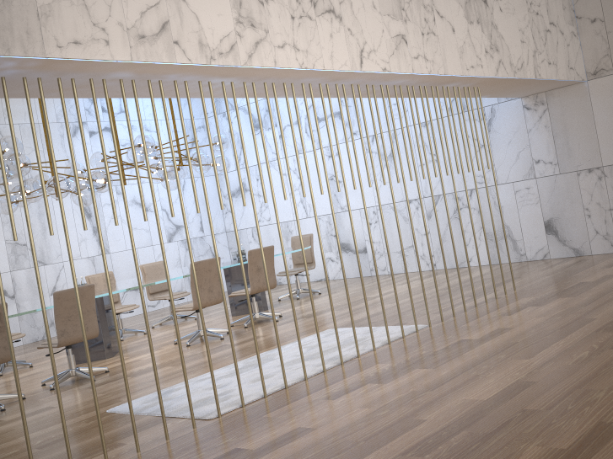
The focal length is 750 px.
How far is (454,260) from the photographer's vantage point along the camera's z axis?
1261 centimetres

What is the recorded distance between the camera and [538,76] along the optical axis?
9576 millimetres

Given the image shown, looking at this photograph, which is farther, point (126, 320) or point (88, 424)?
point (126, 320)

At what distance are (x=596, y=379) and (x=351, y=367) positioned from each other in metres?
2.11

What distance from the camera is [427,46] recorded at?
7608 millimetres

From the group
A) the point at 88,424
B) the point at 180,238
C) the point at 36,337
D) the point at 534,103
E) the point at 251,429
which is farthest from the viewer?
the point at 180,238

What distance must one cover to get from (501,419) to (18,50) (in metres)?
3.43

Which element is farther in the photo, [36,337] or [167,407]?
[36,337]

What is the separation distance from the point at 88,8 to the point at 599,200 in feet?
28.0

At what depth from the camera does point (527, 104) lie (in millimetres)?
11441

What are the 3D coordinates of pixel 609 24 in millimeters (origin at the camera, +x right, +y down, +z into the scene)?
(4208, -2854, 10541)

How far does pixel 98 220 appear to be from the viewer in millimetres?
4767

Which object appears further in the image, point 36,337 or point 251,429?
point 36,337

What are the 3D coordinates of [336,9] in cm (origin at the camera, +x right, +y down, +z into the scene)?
(26, -193, 653)

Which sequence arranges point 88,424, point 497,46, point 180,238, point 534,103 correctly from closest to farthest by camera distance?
point 88,424
point 497,46
point 534,103
point 180,238

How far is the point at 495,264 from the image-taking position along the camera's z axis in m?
12.1

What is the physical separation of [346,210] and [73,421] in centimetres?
855

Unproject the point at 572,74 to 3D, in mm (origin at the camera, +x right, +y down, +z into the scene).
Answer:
(3658, -2142, 10438)

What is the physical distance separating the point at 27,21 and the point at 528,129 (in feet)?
28.8

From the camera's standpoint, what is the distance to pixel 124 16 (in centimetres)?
479

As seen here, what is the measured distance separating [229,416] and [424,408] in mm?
1438

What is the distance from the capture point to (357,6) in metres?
6.78

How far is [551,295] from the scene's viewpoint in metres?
8.19
